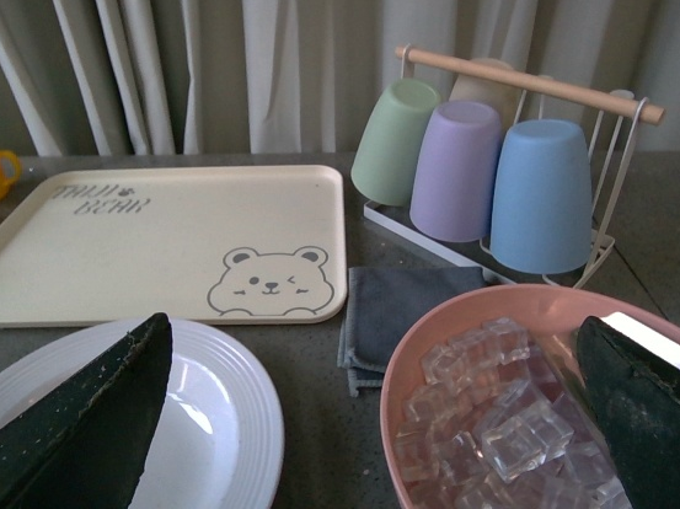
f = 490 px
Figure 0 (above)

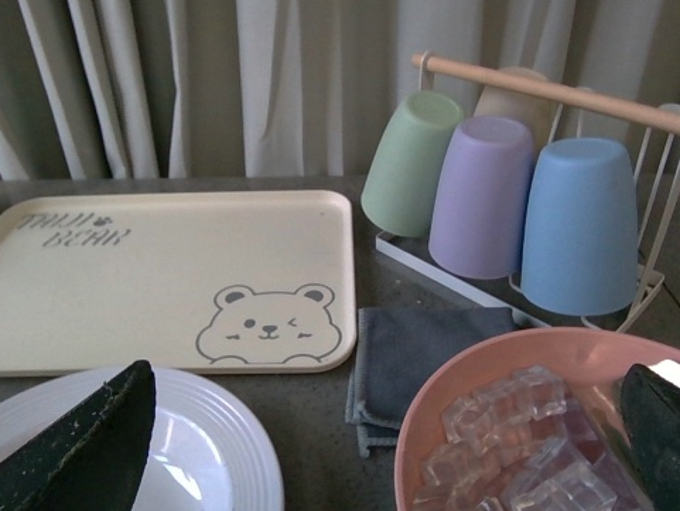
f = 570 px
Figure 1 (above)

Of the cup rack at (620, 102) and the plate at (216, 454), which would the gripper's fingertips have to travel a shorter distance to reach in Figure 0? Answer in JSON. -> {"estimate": "plate"}
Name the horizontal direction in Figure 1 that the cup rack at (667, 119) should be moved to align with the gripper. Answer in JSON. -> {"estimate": "left"}
